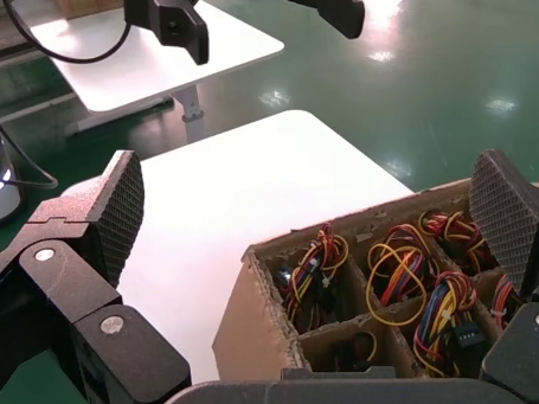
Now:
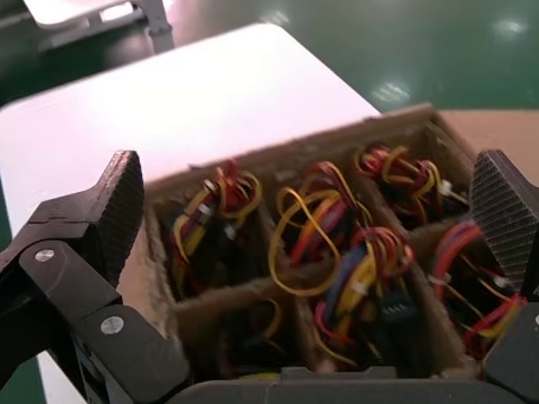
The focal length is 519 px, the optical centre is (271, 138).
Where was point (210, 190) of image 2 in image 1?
[316, 246]
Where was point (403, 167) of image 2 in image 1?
[460, 227]
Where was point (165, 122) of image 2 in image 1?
[218, 198]
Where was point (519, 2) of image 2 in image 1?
[510, 81]
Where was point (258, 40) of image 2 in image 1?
[292, 124]
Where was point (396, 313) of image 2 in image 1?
[468, 339]
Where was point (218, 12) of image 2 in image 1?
[233, 96]
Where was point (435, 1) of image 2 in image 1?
[434, 83]
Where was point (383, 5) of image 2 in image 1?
[386, 87]
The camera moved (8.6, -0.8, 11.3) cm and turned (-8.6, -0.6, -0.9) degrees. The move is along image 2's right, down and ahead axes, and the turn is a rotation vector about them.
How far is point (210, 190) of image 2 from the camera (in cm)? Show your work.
In image 1: (316, 246)
Lens distortion: small
With the camera's turn undone = (316, 246) rotated by (8.6, 0.6, 0.9) degrees = (319, 167)
Shift in x = 319 − 210 = 109 px
Pixels from centre = 319 − 271 = 48 px
Depth = (focal length × move right − pixels from centre × move ahead) / shift = (519 × 8.6 − 48 × 11.3) / 109 = (4463.4 − 542.4) / 109 = 3921 / 109 = 36.0 cm
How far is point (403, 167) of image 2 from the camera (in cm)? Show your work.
In image 1: (460, 227)
Lens distortion: small
With the camera's turn undone = (460, 227) rotated by (8.6, 0.6, 0.9) degrees = (463, 151)
Shift in x = 463 − 403 = 60 px
Pixels from centre = 463 − 271 = 192 px
Depth = (focal length × move right − pixels from centre × move ahead) / shift = (519 × 8.6 − 192 × 11.3) / 60 = (4463.4 − 2169.6) / 60 = 2293.8 / 60 = 38.2 cm
